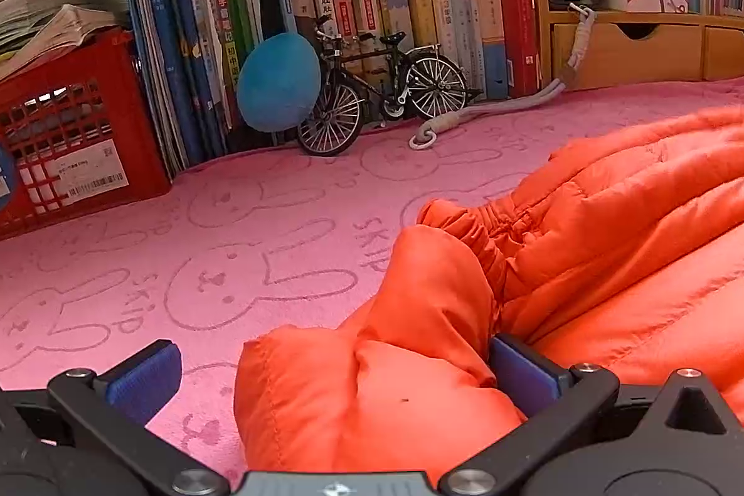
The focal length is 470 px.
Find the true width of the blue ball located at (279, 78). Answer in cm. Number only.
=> 6
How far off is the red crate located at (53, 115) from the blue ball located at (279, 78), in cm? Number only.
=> 19
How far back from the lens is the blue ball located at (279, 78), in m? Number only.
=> 0.34
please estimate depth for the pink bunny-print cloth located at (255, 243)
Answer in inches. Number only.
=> 11
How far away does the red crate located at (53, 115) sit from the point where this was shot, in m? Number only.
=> 0.32
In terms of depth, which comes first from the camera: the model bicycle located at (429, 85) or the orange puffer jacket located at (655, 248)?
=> orange puffer jacket
